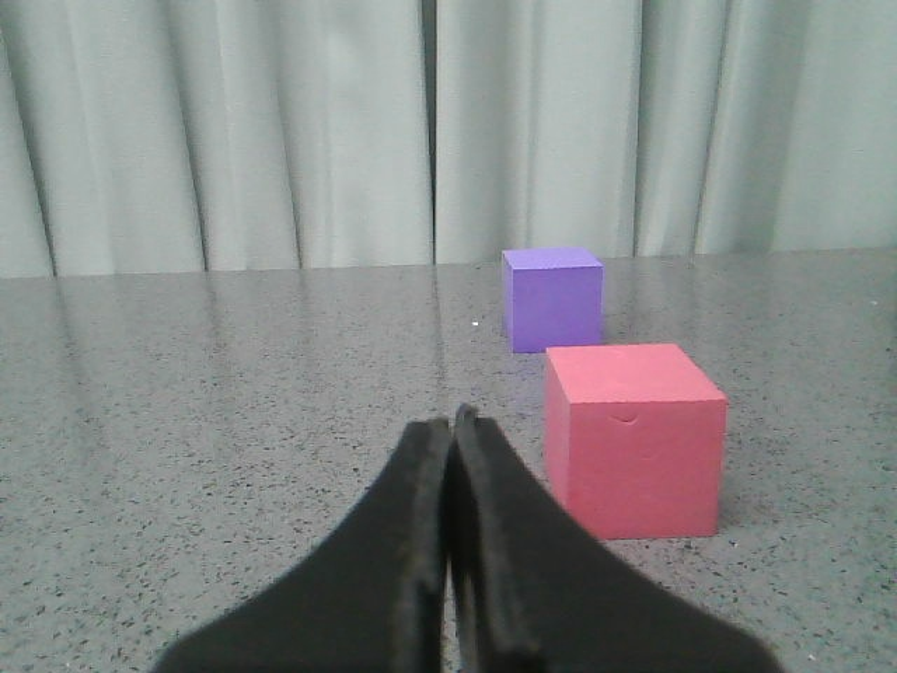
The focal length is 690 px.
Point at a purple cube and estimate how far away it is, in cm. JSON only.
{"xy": [552, 283], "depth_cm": 45.8}
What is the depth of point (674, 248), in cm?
73.6
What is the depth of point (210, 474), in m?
0.334
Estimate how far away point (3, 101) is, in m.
0.650
